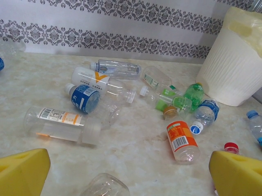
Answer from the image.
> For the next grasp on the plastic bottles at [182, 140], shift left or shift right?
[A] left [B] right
[B] right
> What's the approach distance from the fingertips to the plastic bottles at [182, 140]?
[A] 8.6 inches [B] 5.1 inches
[A] 8.6 inches
